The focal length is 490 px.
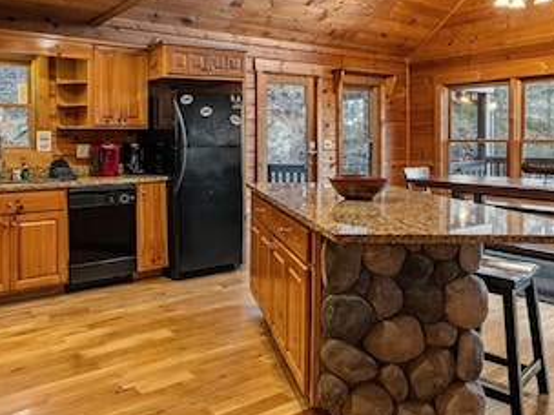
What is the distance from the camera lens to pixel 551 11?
5.88m

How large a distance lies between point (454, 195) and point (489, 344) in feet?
9.76

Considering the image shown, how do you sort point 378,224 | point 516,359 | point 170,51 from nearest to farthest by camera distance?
point 378,224 → point 516,359 → point 170,51

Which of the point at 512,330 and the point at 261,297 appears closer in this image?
the point at 512,330

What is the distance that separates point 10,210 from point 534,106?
18.5 feet

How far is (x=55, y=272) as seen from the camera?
355 centimetres

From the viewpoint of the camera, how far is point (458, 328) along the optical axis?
2.29 m

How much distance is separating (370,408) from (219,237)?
97.2 inches

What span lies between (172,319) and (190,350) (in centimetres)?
50

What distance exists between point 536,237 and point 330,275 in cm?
71

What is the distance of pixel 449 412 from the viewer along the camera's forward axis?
7.57ft

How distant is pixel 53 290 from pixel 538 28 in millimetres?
5636

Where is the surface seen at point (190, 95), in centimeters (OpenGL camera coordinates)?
(-75, 96, -411)

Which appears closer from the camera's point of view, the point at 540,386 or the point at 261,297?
the point at 540,386

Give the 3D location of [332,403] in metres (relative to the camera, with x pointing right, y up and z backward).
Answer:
(0.20, -0.82, -2.28)

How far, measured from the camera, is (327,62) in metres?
6.04

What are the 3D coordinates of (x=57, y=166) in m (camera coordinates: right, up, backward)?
(-1.86, 0.34, -3.85)

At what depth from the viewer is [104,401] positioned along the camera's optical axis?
2.27m

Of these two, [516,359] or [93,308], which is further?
[93,308]

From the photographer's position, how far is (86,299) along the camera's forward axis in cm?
360

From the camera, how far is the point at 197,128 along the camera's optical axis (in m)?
4.19

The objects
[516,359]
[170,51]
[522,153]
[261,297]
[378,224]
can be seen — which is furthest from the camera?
[522,153]

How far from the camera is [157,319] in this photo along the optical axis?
3317mm
